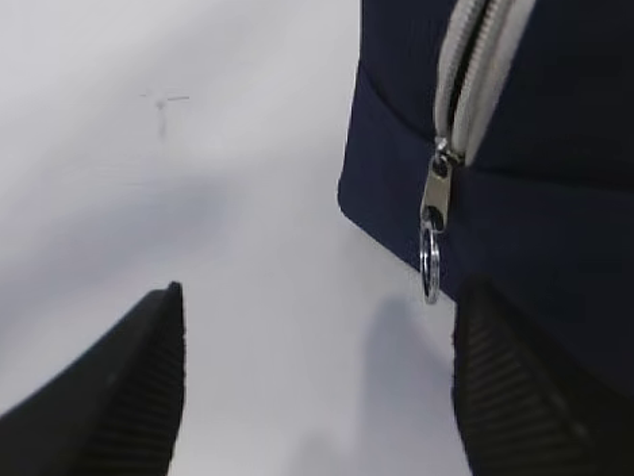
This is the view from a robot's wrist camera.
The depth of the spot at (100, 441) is 3.2 in.
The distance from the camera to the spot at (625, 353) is 8.0 in.
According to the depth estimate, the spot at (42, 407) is 3.2 in from the camera.
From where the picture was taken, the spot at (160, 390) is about 4.2 in away.
